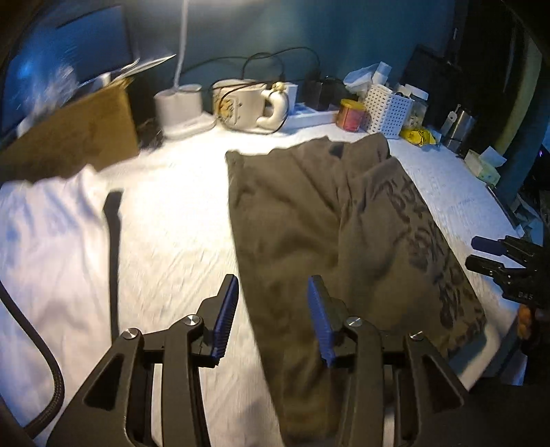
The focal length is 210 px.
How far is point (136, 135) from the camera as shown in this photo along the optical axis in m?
0.248

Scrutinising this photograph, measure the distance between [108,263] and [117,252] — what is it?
2.0 centimetres

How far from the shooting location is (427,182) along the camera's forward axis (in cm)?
32.1

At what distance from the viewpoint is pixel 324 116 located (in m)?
0.385

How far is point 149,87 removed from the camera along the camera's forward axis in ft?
0.890

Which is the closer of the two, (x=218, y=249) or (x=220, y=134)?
(x=218, y=249)

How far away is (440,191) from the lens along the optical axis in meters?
0.311

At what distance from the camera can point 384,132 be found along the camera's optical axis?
0.393m

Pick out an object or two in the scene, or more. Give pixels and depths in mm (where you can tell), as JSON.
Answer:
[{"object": "cardboard box", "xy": [79, 138]}, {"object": "cream mug", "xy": [241, 103], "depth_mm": 303}, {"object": "black strap", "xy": [113, 241], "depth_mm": 175}, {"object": "white garment", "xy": [45, 241]}, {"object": "dark olive T-shirt", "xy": [292, 213], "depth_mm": 210}]

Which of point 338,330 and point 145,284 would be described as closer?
point 338,330

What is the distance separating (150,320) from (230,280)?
95mm

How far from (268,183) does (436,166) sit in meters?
0.413

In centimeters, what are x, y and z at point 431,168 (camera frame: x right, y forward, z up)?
(35.2, 35.8, 13.3)

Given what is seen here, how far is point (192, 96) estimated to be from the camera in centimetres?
29.8

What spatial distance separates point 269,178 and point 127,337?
22.1 centimetres

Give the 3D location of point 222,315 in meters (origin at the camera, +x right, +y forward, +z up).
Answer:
(-0.022, 0.085, -0.037)

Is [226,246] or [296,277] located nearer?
[296,277]

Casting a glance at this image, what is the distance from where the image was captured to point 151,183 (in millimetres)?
234
